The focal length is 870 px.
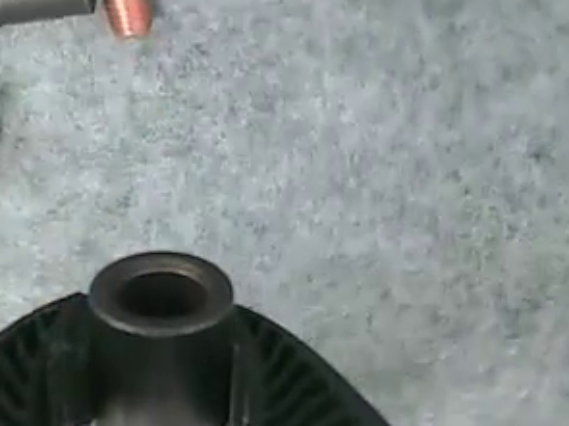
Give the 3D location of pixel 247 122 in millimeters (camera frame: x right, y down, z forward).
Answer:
(-9, -22, 210)

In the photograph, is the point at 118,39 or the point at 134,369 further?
the point at 118,39

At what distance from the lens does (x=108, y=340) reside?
11.5 centimetres

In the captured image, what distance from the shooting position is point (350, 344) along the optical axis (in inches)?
9.59

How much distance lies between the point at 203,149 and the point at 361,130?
39 mm

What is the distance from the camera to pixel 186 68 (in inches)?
7.96

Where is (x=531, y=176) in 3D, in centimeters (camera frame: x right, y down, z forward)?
(6.1, -0.9, 22.3)

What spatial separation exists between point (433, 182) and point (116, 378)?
4.87 inches

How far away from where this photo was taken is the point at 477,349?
0.248 metres

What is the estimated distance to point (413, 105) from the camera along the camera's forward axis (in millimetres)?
211

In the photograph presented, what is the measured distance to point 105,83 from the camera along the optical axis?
20.2 cm

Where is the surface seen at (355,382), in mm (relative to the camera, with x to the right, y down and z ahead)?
(20, 48, 250)

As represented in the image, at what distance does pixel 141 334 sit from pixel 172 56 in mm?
103

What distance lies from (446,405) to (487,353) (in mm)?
20

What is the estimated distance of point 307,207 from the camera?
0.222 meters

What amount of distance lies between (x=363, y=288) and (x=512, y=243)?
0.130ft

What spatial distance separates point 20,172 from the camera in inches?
8.33

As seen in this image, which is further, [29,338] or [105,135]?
[105,135]

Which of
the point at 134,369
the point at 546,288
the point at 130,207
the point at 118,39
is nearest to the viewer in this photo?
the point at 134,369

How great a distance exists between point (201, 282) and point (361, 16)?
9.5cm

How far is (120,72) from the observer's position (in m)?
0.201

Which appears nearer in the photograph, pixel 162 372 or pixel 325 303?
pixel 162 372

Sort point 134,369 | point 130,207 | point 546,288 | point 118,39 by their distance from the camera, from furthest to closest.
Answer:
point 546,288
point 130,207
point 118,39
point 134,369
